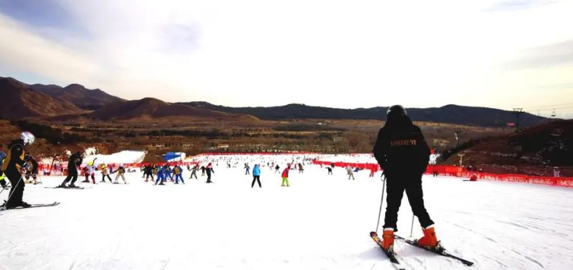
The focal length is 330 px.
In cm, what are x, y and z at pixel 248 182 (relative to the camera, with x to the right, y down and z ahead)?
(-245, 310, 2167)

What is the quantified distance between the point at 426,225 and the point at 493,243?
156 cm

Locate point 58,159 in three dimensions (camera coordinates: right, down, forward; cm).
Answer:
(-3092, 328, 4453)

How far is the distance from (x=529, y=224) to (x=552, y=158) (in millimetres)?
40076

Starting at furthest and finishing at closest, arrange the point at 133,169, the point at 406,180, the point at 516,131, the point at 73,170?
the point at 516,131, the point at 133,169, the point at 73,170, the point at 406,180

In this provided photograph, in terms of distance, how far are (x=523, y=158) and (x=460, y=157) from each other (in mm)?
6519

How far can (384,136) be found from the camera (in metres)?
4.88

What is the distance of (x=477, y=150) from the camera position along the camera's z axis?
4638cm

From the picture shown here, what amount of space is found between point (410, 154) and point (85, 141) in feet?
226

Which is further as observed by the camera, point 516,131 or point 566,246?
point 516,131

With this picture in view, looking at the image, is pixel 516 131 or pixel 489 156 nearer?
pixel 489 156

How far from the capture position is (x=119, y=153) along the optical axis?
6332 centimetres

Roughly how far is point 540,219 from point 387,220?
570 cm

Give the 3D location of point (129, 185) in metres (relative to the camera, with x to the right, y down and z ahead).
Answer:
(-8.45, 2.70, 17.71)

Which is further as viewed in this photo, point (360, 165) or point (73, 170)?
point (360, 165)

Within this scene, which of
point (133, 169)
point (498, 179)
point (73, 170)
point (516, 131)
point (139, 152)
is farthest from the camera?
point (139, 152)

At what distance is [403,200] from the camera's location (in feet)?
36.2

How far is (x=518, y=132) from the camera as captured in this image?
160 feet

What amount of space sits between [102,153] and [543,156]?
67.4m

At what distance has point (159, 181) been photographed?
21756 millimetres

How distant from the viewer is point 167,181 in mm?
22438

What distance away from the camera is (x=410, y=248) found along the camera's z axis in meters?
4.95

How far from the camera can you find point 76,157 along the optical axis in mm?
13100
